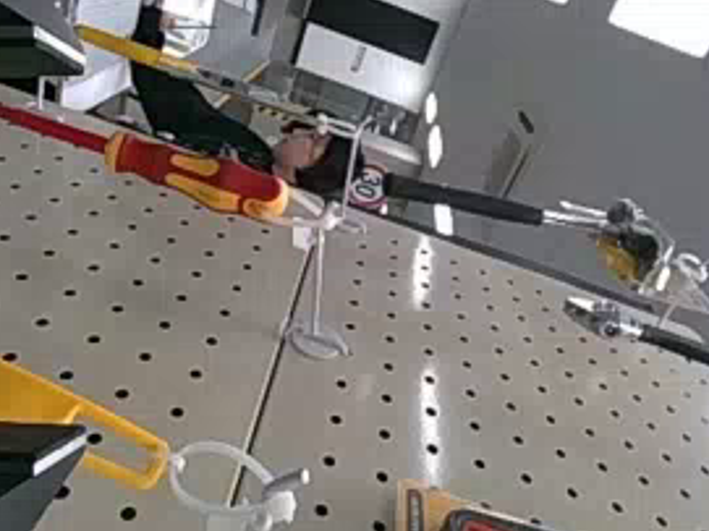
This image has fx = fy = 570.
[request] What's the z-distance of the spot at pixel (x=637, y=147) from the camera?
[reply] roughly 2.60 meters
[request] is there a white plastic hook here
(Y/N)
[reply] Y
[request] Roughly how far is the spot at pixel (x=537, y=422) from the spot at pixel (x=697, y=116) in the actual scene?
[reply] roughly 2.36 meters
